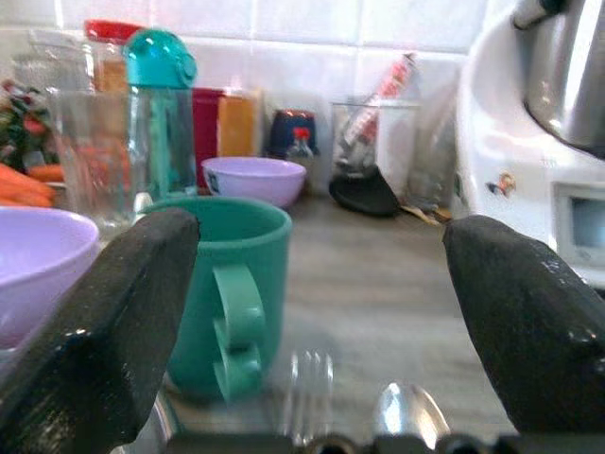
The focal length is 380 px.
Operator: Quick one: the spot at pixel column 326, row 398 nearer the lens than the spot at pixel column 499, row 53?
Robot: yes
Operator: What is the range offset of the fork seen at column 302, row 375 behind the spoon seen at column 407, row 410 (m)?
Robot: 0.035 m
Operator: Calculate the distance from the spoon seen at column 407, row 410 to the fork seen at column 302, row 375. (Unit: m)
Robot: 0.061 m
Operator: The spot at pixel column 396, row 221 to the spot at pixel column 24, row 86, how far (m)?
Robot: 0.634 m
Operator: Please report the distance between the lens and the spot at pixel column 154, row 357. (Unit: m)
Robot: 0.073 m
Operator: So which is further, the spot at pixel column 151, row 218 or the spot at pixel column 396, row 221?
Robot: the spot at pixel column 396, row 221
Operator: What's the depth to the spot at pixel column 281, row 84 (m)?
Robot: 0.655 m
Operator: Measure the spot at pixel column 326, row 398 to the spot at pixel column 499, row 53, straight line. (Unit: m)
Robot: 0.454 m
